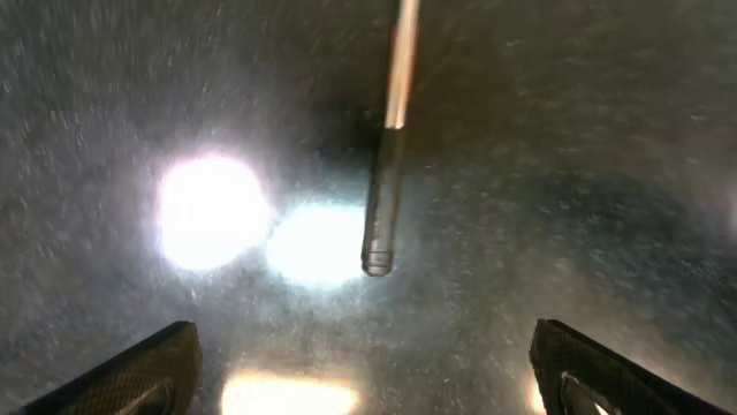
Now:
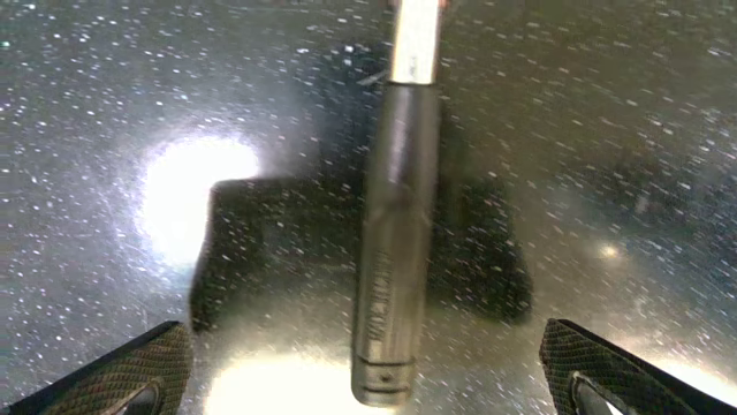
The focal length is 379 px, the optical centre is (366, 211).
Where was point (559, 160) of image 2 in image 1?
[457, 165]
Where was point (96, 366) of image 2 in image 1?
on the gripper
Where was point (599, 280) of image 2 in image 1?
[478, 220]
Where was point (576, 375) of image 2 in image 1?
on the gripper
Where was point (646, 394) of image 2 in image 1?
on the gripper
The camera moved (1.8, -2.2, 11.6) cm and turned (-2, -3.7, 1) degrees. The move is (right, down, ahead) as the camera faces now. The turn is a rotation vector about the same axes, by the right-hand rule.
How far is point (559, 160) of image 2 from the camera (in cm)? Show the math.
Match in image 1: (457, 165)
Lens distortion: small
With the camera's turn undone = (457, 165) rotated by (2, 3.7, -1) degrees = (483, 149)
Parallax in x = 483 − 559 = -76 px
Pixels from centre = 483 − 366 = 117 px
Depth = (focal length × move right − pixels from centre × move ahead) / parallax = (379 × 1.8 − 117 × 11.6) / (-76) = (682.2 − 1357.2) / (-76) = -675 / (-76) = 8.9 cm
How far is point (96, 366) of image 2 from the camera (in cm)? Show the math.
Match in image 1: it moves with the camera, so can't triangulate
Depth ≈ 7.2 cm
